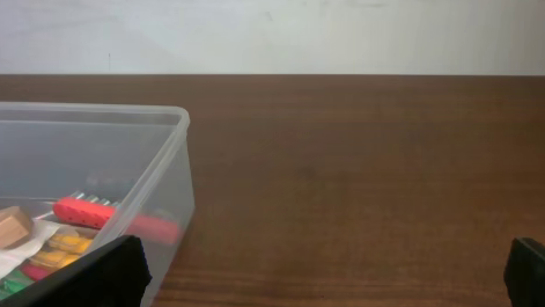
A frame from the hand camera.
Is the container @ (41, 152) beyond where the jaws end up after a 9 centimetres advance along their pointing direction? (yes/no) Yes.
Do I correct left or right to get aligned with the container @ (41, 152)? left
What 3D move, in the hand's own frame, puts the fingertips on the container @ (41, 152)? Left by 25.1 centimetres, then down by 9.5 centimetres, then forward by 21.4 centimetres.
